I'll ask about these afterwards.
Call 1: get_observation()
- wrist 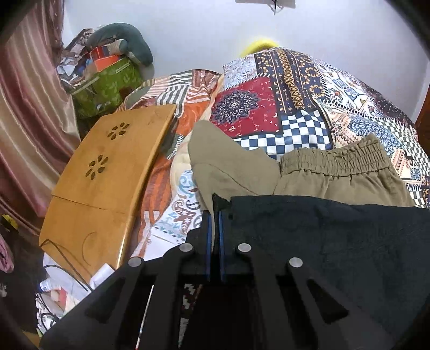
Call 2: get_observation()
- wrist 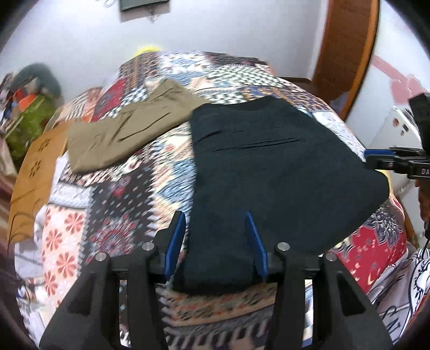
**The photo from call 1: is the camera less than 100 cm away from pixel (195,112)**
Yes.

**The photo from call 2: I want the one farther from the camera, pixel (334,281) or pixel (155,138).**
Pixel (155,138).

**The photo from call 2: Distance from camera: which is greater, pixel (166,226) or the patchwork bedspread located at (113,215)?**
The patchwork bedspread located at (113,215).

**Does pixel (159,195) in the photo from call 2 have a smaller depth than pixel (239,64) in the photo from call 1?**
Yes.

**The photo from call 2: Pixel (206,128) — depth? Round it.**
About 20 cm.

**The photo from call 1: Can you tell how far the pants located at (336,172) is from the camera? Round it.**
About 18 cm.

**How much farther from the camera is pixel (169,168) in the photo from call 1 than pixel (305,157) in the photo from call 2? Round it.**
22 cm.

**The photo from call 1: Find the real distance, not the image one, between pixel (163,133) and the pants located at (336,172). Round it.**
About 38 cm.

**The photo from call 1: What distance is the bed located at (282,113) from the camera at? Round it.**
About 29 cm.

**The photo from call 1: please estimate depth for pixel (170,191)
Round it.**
About 34 cm.

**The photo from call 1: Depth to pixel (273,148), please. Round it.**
About 26 cm.

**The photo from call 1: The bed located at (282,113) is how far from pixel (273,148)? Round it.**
About 9 cm.

